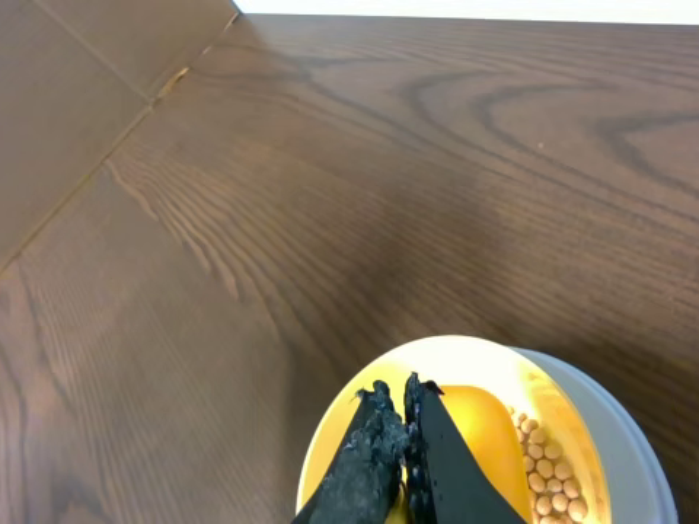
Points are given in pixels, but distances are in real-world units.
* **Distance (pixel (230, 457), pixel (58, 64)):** 0.653 m
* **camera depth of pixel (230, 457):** 0.334 m
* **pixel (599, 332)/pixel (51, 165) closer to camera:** Pixel (599, 332)
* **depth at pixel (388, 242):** 0.359 m
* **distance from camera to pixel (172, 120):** 0.719 m
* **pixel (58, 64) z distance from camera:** 0.707 m
